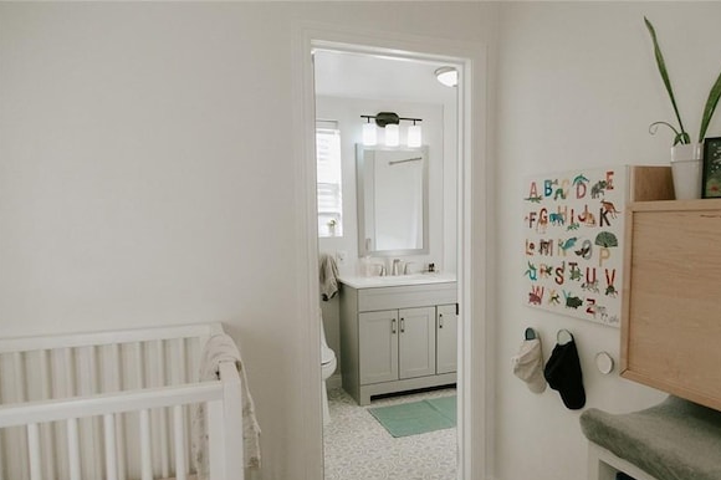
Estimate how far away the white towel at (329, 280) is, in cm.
377.3
